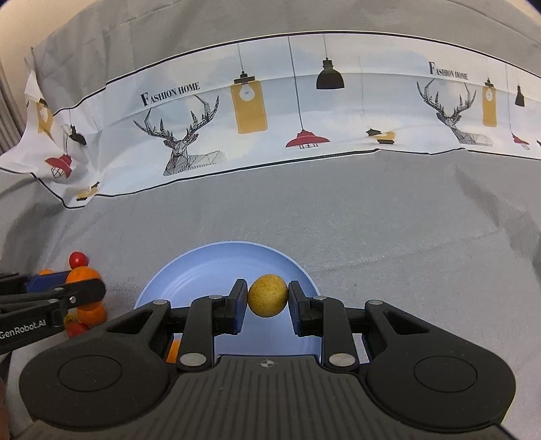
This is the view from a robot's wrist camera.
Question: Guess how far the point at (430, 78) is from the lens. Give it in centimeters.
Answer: 40.2 cm

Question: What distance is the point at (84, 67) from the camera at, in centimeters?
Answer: 37.2 cm

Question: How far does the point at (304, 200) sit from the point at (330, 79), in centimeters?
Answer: 28.2 cm

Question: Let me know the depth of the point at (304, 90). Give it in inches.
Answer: 17.7 in

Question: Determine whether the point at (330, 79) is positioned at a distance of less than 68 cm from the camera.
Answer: yes

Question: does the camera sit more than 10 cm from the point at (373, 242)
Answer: yes

